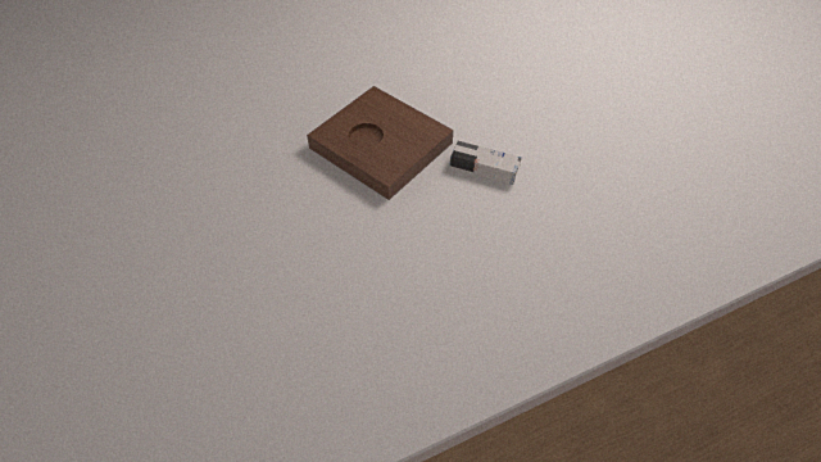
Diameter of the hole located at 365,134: 39 millimeters
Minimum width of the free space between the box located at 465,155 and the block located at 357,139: 12 millimeters
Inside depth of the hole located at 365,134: 7 millimeters
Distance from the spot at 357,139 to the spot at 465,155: 122 millimeters
